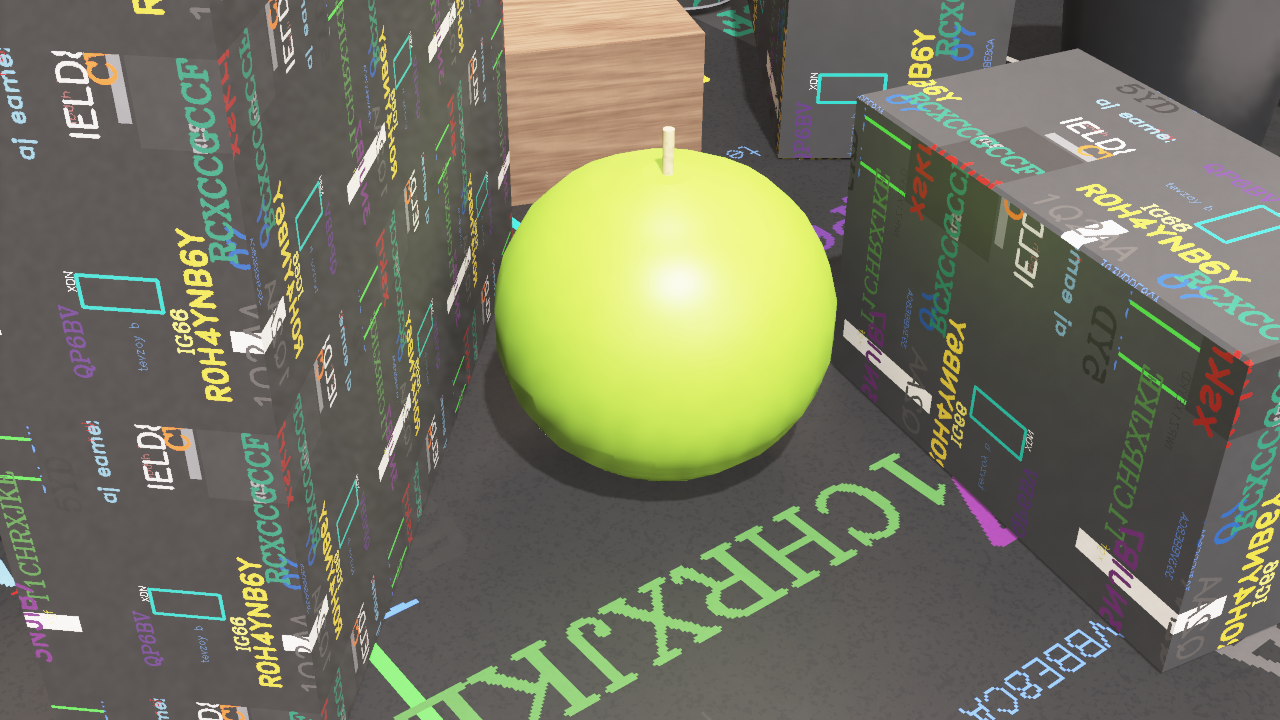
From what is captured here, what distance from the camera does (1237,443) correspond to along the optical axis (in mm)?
268

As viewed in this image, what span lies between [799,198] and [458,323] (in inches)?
5.58

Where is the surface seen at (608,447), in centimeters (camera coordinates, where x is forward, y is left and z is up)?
(32.0, 0.7, -1.8)

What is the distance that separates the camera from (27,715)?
0.288m

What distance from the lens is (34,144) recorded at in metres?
0.209

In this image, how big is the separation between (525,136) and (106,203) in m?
0.239

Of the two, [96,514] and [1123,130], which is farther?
[1123,130]

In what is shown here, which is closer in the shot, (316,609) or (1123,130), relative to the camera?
(316,609)

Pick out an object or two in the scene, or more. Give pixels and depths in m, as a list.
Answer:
- box (1081,331): 0.295 m

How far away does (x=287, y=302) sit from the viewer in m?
0.234

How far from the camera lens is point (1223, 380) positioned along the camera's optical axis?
264 mm

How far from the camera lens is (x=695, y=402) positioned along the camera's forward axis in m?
0.309

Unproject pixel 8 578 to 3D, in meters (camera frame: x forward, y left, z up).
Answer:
(0.319, 0.133, -0.046)

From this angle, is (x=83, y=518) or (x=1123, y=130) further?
(x=1123, y=130)

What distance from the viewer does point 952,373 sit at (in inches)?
13.34

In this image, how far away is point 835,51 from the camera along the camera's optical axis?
1.515 ft

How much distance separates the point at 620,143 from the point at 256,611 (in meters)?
0.233

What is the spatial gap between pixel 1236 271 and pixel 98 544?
0.208 meters
